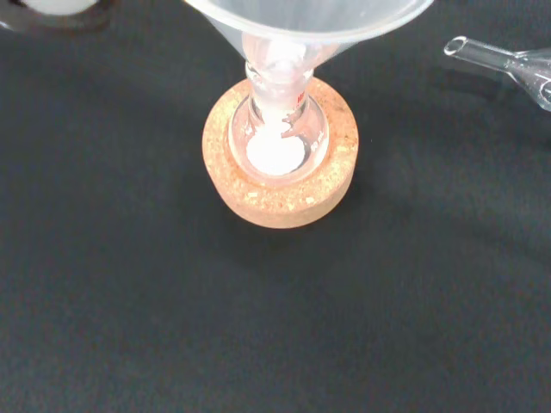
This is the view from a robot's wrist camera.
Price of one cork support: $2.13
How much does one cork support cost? One cork support costs $2.13.
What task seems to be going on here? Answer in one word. Filling
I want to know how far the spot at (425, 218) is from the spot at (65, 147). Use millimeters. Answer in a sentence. A string stretched from the spot at (425, 218) to the spot at (65, 147) would measure 204 millimetres.
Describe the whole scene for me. A small clear glass flask sits in a cork ring on a dark surface, with a translucent plastic funnel in its neck and something white visible inside. A clear glass piece with a narrow tube lies at the right edge. Part of a dark rounded object with something pale in it shows at the top left.
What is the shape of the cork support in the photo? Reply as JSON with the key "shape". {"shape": "ring"}
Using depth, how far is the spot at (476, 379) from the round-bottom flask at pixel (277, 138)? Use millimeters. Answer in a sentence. The straight-line distance between the spot at (476, 379) and the round-bottom flask at pixel (277, 138) is 149 millimetres.
